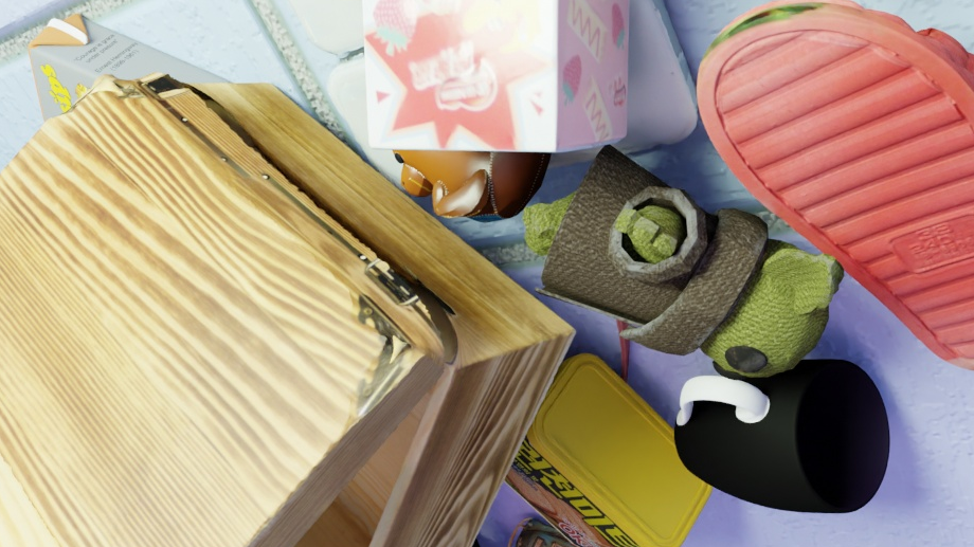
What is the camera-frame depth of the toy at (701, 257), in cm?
48.3
